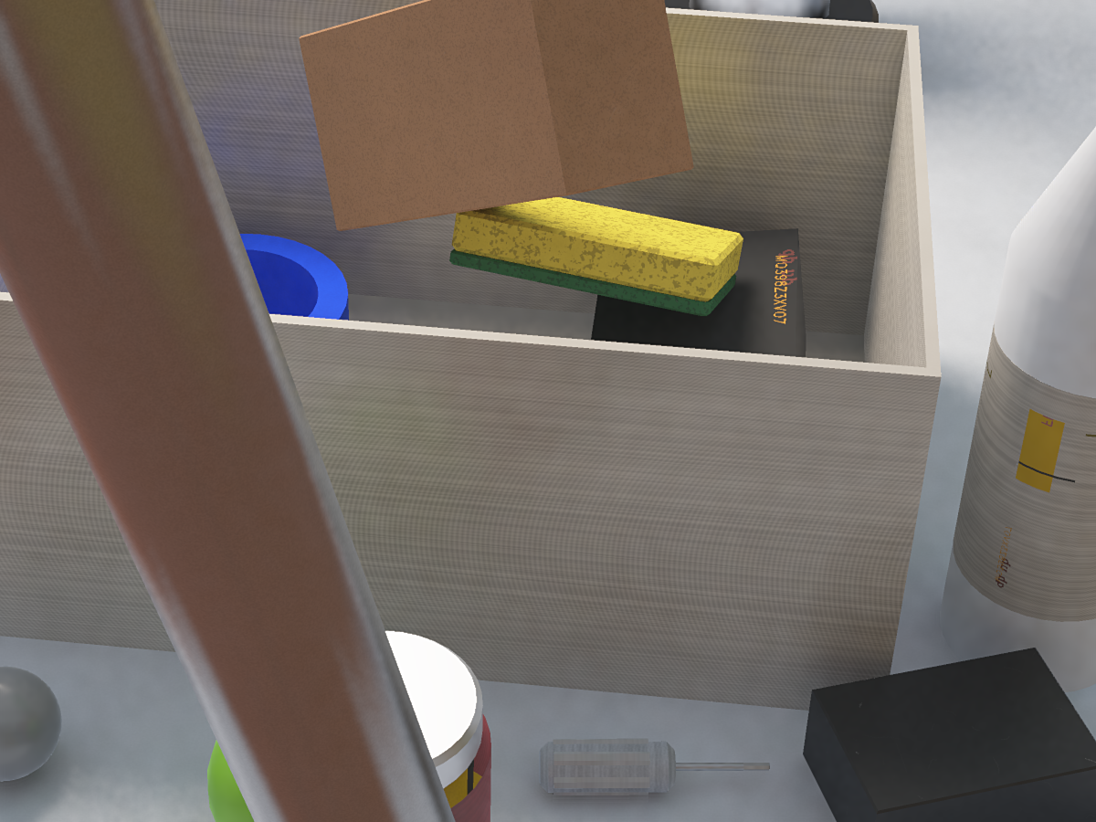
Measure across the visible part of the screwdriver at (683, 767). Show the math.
Physical size ~ 8.8 cm
Endpoints: (539, 767), (769, 767)
Apparent size = 769 - 539 = 230 px
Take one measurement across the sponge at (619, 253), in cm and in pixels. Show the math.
Physical size ~ 12.5 cm
Endpoints: (455, 221), (735, 277)
Apparent size = sqrt((735 - 455)**2 + (277 - 221)**2) = 286 px
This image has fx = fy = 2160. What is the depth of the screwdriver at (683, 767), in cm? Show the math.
Distance = focal length * physical size / apparent size = 2160 * 8.8 / 230 = 82.6 cm
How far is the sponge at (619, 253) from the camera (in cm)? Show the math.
Distance = focal length * physical size / apparent size = 2160 * 12.5 / 286 = 94.4 cm
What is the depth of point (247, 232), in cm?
105.6
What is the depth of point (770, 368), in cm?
75.8
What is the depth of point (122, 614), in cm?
86.6
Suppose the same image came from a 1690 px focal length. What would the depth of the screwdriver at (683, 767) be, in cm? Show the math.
Distance = focal length * physical size / apparent size = 1690 * 8.8 / 230 = 64.7 cm
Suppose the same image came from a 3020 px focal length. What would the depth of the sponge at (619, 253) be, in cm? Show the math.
Distance = focal length * physical size / apparent size = 3020 * 12.5 / 286 = 132.0 cm
